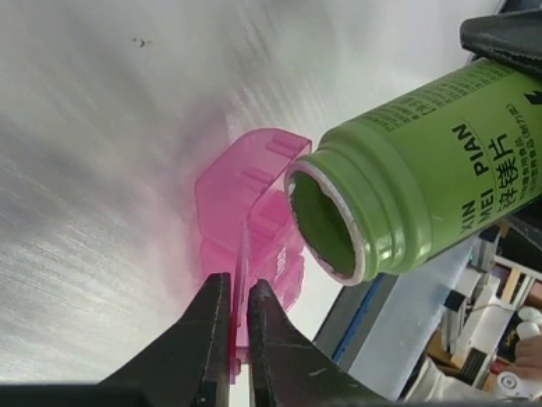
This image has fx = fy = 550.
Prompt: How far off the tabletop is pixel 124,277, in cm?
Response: It's 0.0 centimeters up.

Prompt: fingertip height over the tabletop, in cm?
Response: I'd estimate 3.6 centimeters.

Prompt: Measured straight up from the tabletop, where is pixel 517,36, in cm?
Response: Its height is 6.6 centimeters.

